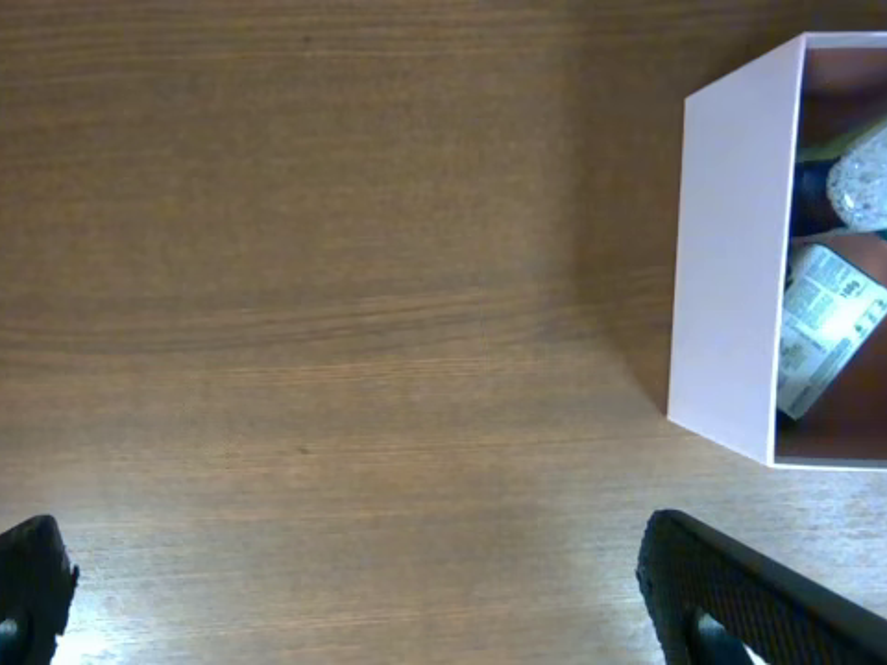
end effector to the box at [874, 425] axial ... 22cm.
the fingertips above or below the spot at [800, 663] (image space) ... Above.
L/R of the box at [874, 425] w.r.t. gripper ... Right.
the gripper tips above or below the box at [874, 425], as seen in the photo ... Below.
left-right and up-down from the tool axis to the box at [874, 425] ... Right by 31cm, down by 13cm.
